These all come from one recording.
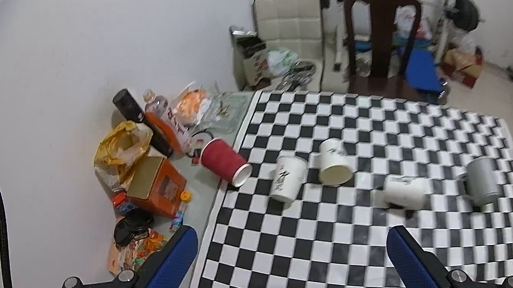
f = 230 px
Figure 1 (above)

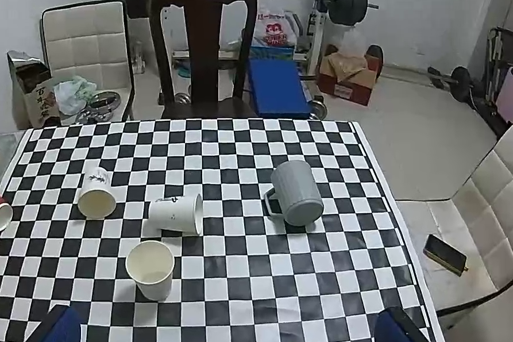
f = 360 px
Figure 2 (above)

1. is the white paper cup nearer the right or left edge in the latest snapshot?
Left.
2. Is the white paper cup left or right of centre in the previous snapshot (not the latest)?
Right.
